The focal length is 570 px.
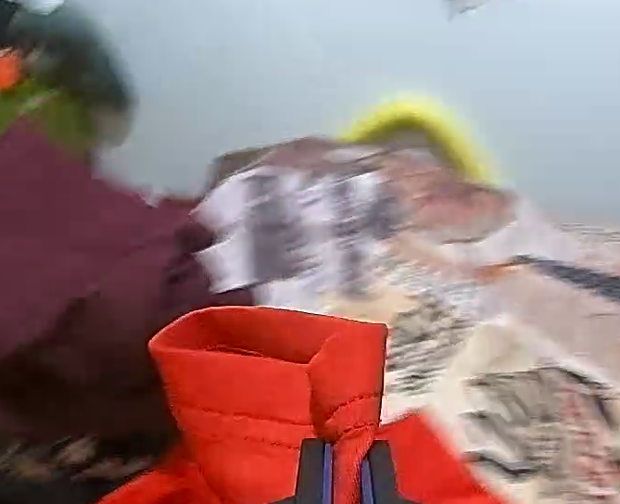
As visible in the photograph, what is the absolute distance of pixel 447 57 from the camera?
1244mm

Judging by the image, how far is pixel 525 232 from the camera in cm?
65.7

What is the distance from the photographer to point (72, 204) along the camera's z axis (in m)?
0.371

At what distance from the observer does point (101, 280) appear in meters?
0.267

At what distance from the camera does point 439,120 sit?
1.312 meters

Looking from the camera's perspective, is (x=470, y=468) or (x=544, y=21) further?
(x=544, y=21)

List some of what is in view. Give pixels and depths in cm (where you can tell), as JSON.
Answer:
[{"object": "maroon garment", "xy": [7, 279], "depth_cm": 26.4}, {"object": "red garment", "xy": [259, 408]}]

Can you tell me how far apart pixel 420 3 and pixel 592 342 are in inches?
36.57

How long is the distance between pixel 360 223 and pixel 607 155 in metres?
0.872

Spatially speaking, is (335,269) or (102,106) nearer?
(335,269)

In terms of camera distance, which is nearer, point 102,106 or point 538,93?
point 538,93

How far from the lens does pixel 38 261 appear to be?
28.0 cm

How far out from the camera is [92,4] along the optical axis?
4.740 ft

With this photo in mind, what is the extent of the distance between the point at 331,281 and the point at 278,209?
0.114 m

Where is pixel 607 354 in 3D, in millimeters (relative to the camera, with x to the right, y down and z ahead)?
(329, 107, 558)

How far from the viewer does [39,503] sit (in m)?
0.312

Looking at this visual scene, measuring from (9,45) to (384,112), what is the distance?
37.81 inches

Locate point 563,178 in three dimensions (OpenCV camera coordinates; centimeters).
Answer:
(60.9, -19.0, 127.0)
